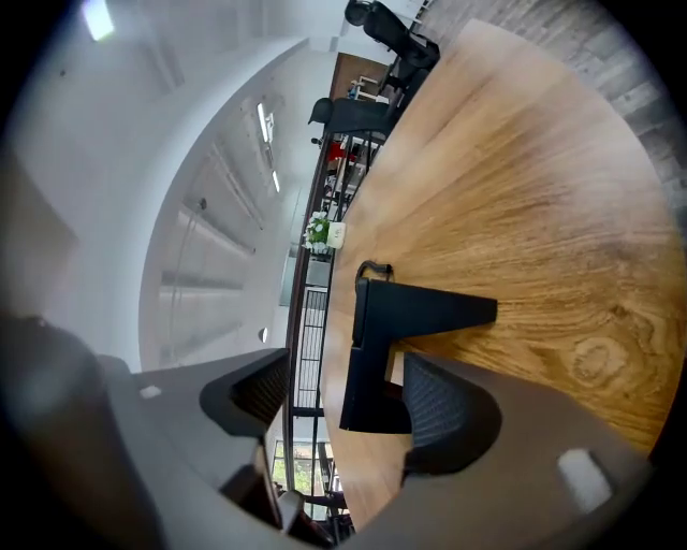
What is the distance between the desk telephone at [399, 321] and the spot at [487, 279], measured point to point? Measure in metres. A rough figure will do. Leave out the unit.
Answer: 0.08
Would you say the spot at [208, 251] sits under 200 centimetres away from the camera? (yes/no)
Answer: No.
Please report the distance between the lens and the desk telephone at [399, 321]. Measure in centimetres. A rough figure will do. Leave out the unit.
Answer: 10
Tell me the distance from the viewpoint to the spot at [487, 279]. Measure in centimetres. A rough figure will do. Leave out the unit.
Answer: 10
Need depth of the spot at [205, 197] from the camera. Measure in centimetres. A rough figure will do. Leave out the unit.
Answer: 272
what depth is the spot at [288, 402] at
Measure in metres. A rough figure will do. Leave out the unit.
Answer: 0.92
